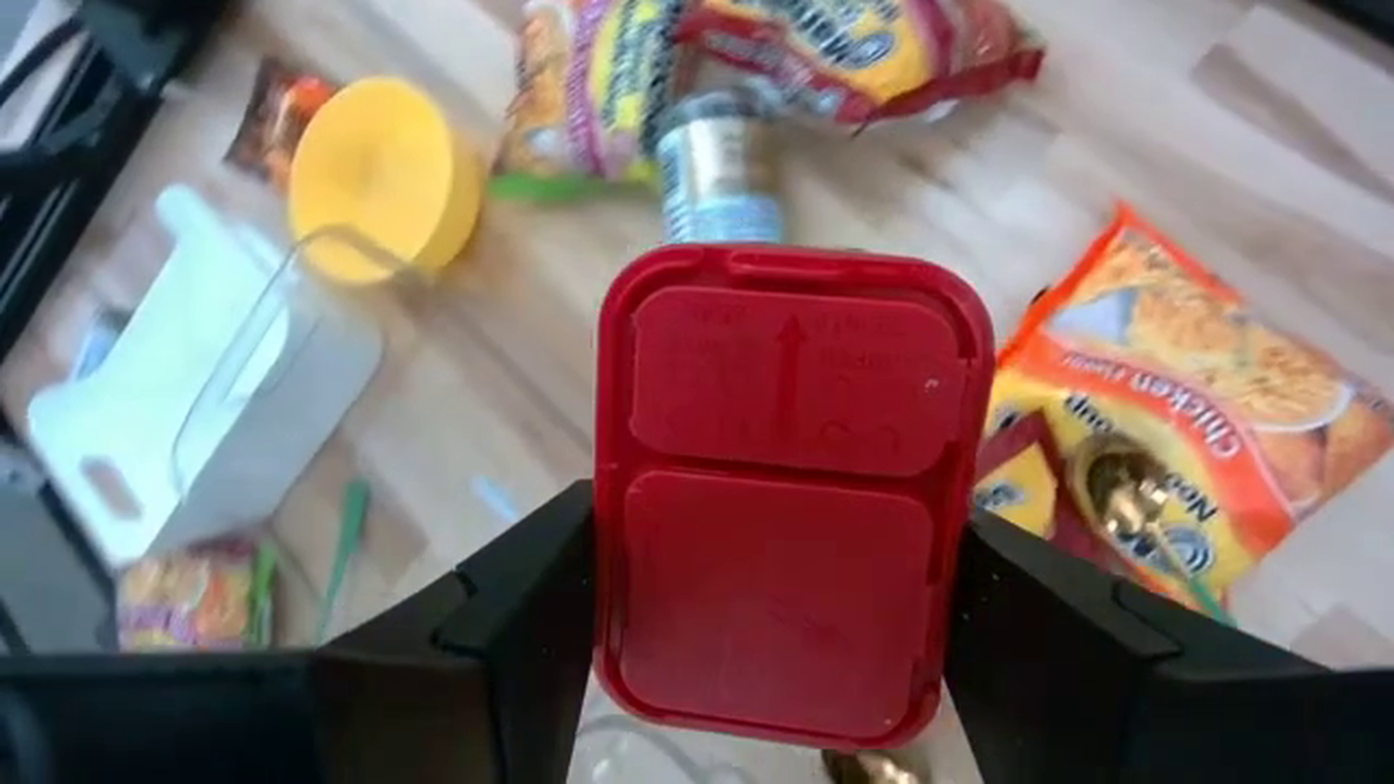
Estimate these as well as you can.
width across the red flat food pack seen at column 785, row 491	0.046 metres
